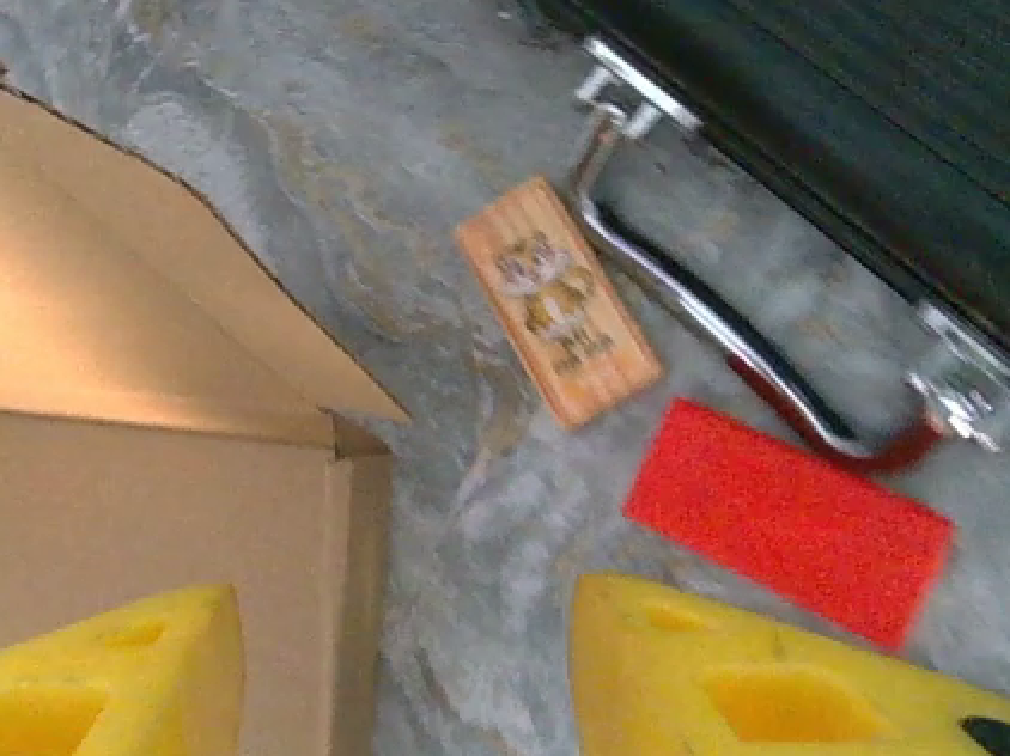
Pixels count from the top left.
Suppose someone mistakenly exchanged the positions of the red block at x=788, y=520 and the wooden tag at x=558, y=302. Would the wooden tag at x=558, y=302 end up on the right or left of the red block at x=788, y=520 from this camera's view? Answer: right
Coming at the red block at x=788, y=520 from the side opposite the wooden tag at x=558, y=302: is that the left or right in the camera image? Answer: right
